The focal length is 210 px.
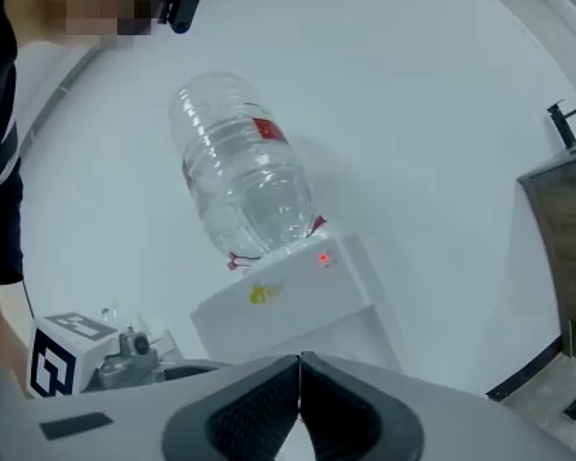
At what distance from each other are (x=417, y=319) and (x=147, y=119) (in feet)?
4.193

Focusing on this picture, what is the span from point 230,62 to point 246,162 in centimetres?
67.8

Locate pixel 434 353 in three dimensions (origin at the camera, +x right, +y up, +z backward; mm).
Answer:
(457, -380, -517)

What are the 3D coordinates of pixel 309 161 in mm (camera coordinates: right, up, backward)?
(66, 214, -643)

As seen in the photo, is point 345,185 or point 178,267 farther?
point 178,267

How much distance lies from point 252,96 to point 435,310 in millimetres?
756

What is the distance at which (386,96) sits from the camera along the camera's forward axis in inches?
23.93

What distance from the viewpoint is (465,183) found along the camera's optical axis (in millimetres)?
540

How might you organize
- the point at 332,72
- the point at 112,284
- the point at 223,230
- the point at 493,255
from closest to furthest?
the point at 223,230
the point at 493,255
the point at 332,72
the point at 112,284

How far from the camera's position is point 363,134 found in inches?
24.17

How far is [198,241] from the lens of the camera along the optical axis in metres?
0.697

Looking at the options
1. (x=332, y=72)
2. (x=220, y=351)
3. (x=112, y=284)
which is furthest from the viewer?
(x=112, y=284)

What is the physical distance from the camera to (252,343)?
0.289 m

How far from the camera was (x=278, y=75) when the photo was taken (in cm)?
68.6

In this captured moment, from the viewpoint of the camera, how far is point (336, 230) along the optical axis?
612mm

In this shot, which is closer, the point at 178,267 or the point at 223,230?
the point at 223,230

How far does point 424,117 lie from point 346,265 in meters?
0.634

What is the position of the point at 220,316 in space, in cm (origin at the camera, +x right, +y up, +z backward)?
(-10.4, -13.0, -30.4)

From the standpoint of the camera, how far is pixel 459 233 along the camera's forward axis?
1.753ft

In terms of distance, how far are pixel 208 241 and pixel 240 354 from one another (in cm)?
46.9

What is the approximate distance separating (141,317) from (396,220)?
99.8 cm

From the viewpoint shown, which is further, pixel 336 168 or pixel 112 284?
pixel 112 284

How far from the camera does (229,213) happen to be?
0.377m
